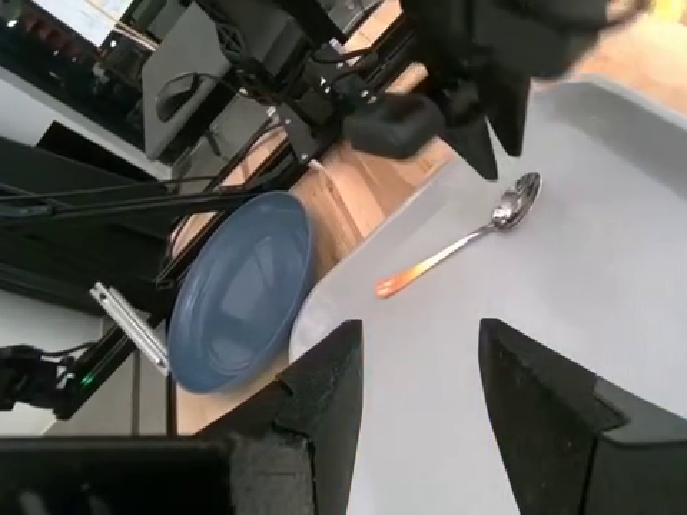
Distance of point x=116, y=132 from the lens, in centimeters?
approximately 343.1 cm
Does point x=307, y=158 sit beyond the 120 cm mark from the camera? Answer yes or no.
no
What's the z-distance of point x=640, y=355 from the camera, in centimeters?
approximately 25.7 cm
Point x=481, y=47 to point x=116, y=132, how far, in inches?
approximately 144.8 in
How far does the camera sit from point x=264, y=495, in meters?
approximately 0.042 m
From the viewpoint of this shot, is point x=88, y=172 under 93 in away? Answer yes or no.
no
